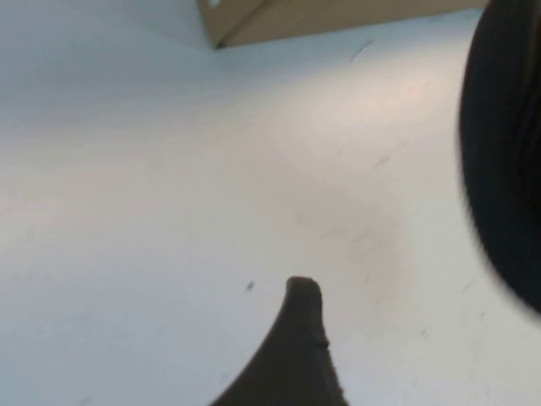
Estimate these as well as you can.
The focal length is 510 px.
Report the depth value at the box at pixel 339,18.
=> 12 in
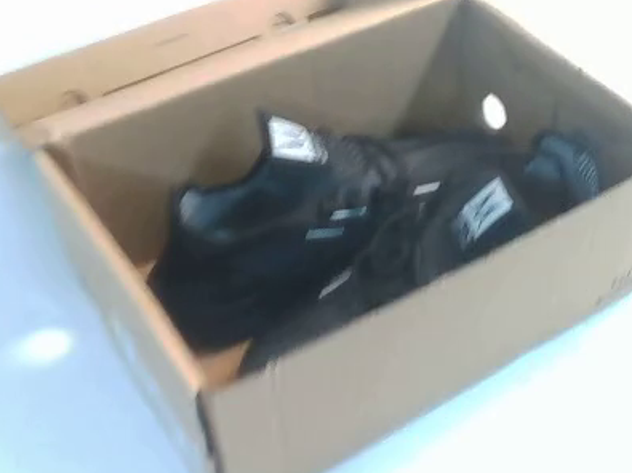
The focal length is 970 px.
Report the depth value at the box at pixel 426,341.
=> 20 in
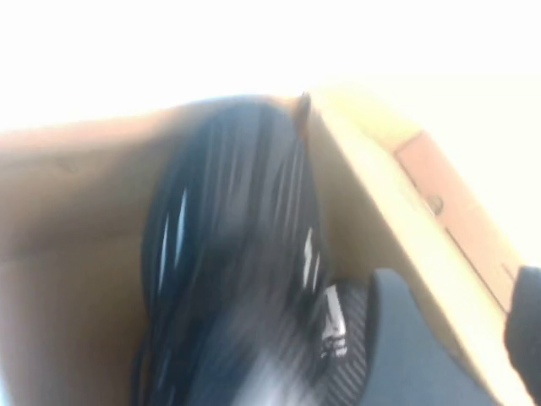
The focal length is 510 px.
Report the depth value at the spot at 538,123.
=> 17 in
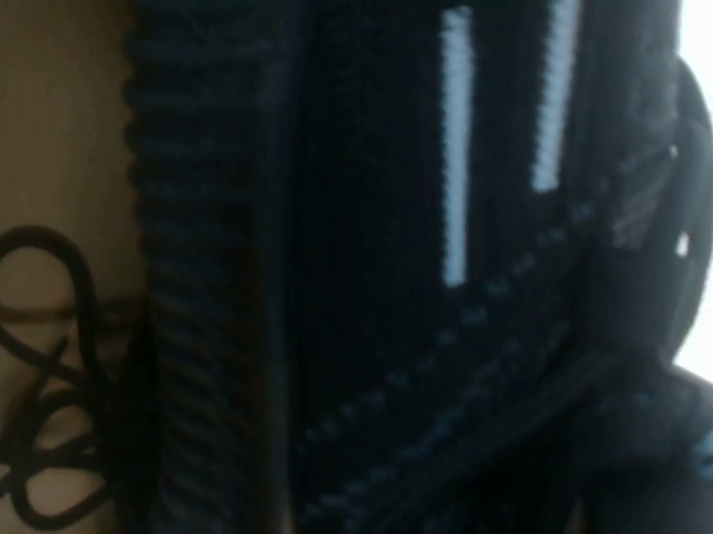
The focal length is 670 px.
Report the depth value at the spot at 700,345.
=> 16 in
